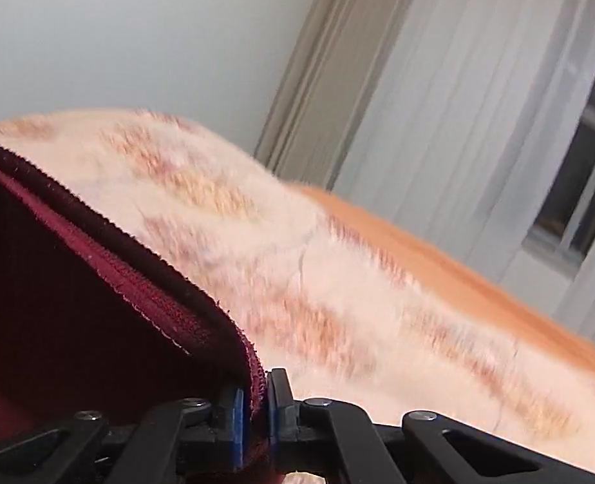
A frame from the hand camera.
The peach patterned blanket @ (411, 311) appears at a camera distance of 62 cm.
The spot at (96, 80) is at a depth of 172 cm.
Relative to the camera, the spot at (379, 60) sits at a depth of 260 cm.
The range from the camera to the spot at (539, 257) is 244 cm.
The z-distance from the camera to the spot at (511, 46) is 228 cm.
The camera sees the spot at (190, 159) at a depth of 77 cm.
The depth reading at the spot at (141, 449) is 7 cm.
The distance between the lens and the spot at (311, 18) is 269 cm.
